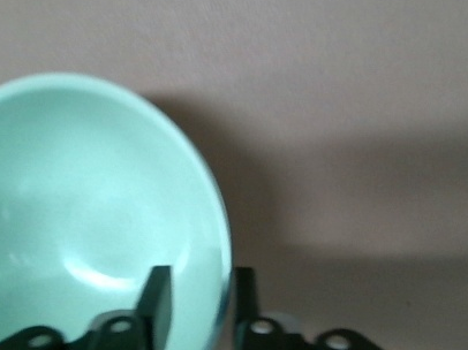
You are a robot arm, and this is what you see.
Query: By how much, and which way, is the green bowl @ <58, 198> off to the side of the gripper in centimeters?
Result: 7 to the left
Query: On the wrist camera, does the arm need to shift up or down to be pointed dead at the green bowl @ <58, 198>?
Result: up
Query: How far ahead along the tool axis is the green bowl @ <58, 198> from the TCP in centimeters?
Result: 5
